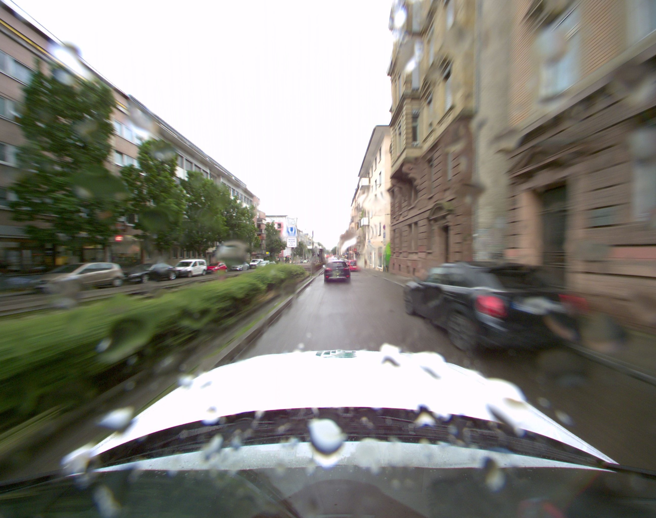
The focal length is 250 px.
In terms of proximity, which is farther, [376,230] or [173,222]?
[376,230]

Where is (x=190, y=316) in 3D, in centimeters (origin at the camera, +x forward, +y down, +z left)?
(402, 95, 232)

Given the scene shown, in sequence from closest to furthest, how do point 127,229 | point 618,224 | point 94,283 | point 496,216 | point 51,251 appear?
point 618,224 < point 496,216 < point 94,283 < point 51,251 < point 127,229

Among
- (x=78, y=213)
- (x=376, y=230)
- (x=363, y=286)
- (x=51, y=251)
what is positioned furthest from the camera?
(x=376, y=230)

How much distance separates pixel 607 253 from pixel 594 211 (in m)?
0.92

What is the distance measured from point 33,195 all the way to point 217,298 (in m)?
17.8

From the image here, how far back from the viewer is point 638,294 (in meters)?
4.46

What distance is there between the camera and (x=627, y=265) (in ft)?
15.1

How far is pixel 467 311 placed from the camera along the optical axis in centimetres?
371

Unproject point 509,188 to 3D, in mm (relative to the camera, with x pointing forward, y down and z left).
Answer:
(7801, -2164, -5637)

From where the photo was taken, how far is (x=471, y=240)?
35.1 feet

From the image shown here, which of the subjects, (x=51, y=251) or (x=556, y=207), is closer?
(x=556, y=207)

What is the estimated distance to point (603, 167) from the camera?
514 centimetres

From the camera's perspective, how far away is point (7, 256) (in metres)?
18.6

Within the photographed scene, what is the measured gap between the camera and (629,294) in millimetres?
4591

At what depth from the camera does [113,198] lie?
17.5m

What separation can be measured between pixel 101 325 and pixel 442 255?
13.4 metres

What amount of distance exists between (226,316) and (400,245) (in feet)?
59.0

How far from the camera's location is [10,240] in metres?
15.9

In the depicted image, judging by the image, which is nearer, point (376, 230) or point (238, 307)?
point (238, 307)

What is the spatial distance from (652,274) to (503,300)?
10.1 feet

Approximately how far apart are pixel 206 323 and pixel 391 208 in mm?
21459

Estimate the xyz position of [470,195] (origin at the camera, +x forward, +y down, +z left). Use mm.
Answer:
(10809, -2709, -6059)
